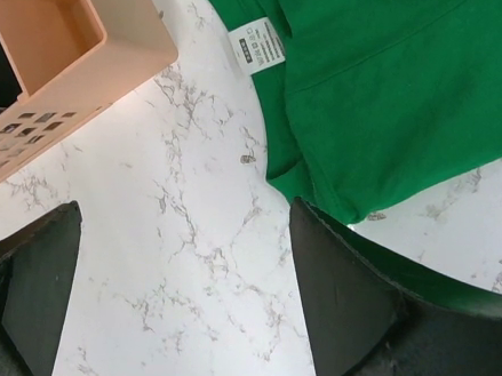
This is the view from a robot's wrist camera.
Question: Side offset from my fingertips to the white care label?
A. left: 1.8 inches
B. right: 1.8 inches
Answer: B

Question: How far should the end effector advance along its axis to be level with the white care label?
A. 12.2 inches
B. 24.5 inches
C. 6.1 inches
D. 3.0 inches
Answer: C

